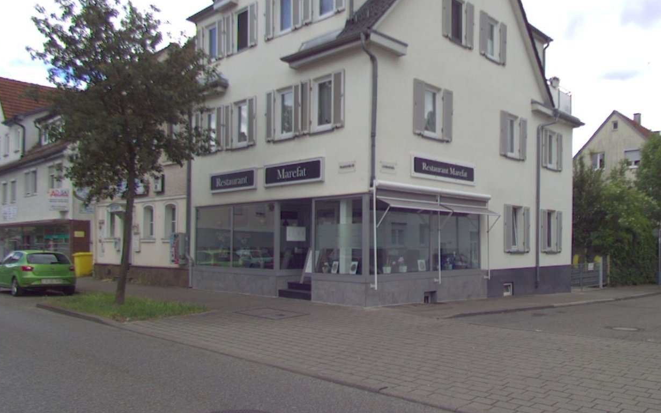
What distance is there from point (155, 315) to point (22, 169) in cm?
2573

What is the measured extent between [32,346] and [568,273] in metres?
17.6

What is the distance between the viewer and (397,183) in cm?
1281

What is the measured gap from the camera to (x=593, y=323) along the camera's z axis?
10.3 m

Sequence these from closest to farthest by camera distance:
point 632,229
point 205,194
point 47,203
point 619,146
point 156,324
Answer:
1. point 156,324
2. point 205,194
3. point 632,229
4. point 47,203
5. point 619,146

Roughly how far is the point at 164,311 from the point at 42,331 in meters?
2.45

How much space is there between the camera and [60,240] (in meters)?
29.0

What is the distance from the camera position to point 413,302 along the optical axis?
1318 cm

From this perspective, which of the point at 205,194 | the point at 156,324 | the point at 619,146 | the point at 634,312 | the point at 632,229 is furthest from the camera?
the point at 619,146

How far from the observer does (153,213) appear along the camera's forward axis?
20.3 m

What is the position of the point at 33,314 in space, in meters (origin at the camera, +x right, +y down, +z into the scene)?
(-6.79, 2.44, 13.18)

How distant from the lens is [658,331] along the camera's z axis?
913 centimetres

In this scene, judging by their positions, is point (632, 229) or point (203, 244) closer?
point (203, 244)

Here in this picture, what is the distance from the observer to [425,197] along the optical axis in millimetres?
13617

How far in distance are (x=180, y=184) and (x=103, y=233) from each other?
6636 mm

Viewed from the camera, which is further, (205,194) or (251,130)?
(205,194)

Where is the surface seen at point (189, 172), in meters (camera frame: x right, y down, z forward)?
(-4.63, -1.06, 18.60)

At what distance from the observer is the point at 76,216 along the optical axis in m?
26.7

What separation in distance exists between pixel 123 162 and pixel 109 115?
171 cm

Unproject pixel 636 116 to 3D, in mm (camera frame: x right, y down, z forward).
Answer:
(23467, -6748, 38890)

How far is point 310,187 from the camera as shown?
45.9 ft

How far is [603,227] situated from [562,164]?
19.3 feet

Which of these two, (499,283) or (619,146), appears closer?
(499,283)
